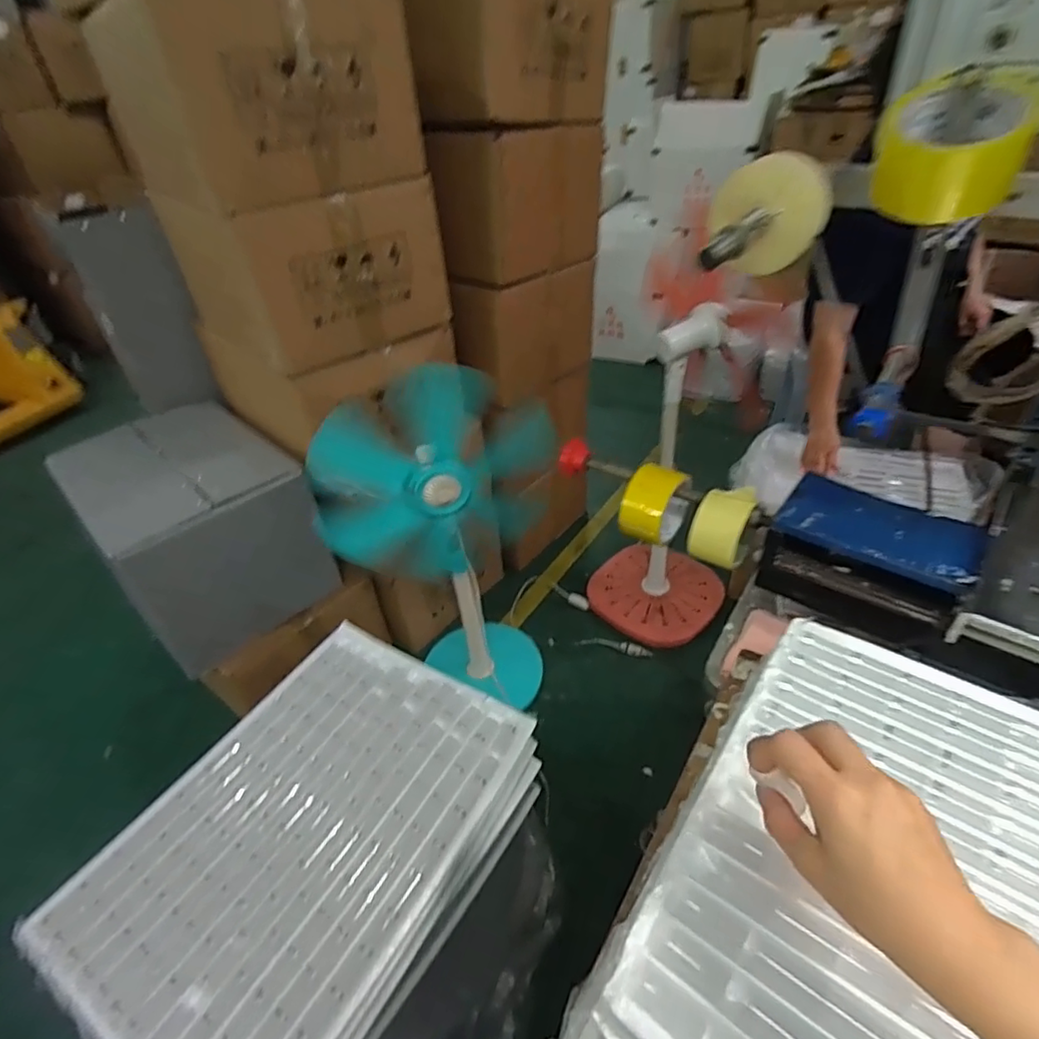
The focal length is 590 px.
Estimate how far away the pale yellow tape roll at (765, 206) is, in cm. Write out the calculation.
Opposite edges: (707, 214), (830, 214)
True size ≈ 9.3 cm
Apparent size = 830 - 707 = 123 px
Distance = focal length · true size / apparent size = 590 · 9.3 / 123 = 44.6 cm
